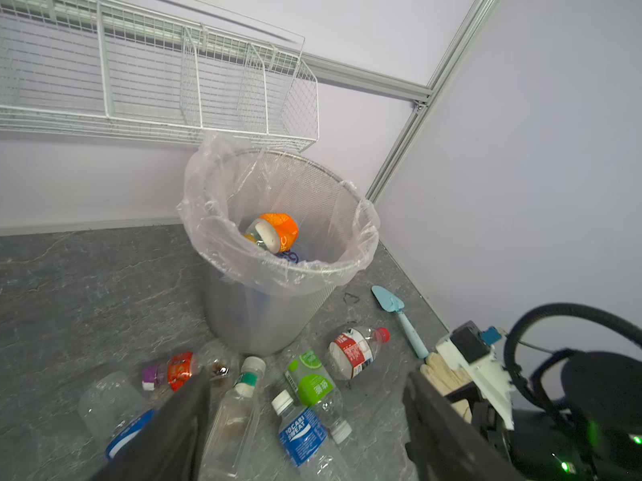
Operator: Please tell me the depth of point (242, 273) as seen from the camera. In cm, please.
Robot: About 31.7 cm
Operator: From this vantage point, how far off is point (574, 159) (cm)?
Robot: About 59.1 cm
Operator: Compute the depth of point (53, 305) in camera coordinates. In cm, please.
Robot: About 43.1 cm
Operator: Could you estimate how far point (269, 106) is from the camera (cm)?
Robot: About 59.5 cm
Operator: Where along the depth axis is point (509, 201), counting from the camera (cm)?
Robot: About 68.9 cm
